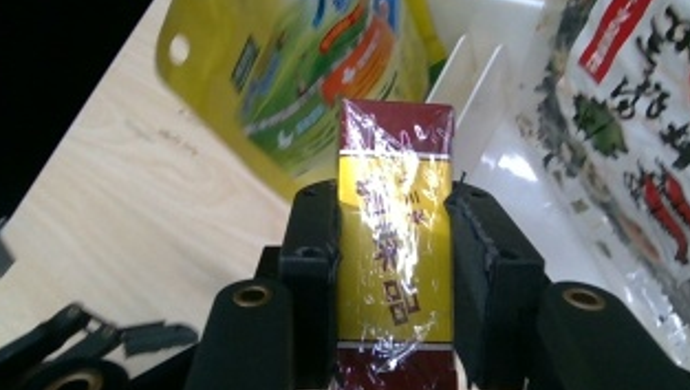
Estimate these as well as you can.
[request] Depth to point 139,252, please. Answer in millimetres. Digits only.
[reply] 389
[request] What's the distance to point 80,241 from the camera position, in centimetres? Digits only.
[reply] 41.6
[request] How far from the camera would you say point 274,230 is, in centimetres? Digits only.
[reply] 34.8
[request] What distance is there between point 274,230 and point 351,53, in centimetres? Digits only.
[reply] 17.7
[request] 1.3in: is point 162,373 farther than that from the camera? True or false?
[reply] True.
